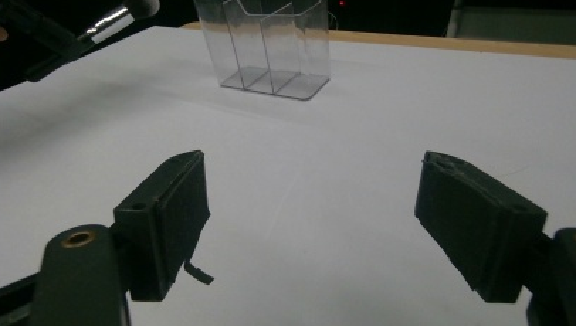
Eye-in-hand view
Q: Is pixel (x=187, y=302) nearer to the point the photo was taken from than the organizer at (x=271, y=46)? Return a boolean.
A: true
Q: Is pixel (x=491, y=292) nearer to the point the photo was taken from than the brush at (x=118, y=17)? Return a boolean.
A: true
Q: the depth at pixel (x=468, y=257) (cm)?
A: ~7.8 centimetres
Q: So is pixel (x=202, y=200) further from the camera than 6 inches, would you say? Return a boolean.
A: false
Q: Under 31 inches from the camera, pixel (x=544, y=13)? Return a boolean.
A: false
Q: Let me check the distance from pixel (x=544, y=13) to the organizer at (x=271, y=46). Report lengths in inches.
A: ~57.5 inches
